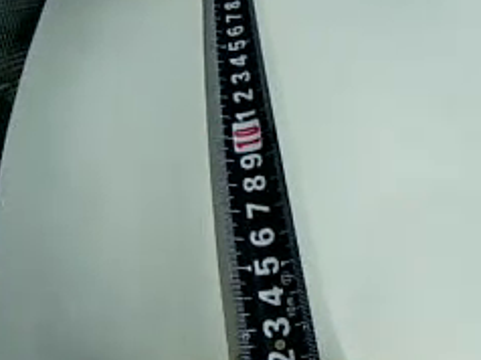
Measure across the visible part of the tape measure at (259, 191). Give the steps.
Physical size ≈ 2.4 cm
Edge pixels: (218, 200), (285, 187)
Size in the image = sqrt((285 - 218)^2 + (200 - 187)^2) = 68 px
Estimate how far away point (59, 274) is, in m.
0.15
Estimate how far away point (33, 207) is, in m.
0.16
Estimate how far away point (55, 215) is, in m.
0.16
